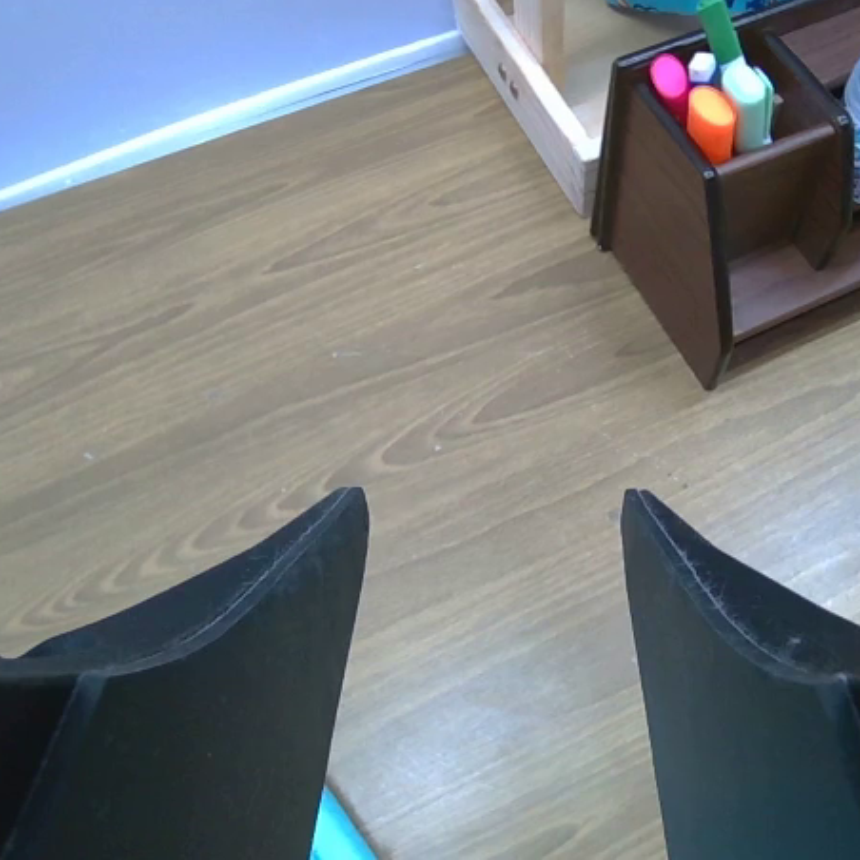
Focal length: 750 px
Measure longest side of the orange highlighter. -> 3.2 cm.
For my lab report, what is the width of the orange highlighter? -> 2.2 cm.
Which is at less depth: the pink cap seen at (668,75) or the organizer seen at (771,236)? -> The pink cap.
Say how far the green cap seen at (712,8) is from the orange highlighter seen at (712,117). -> 5.1 cm.
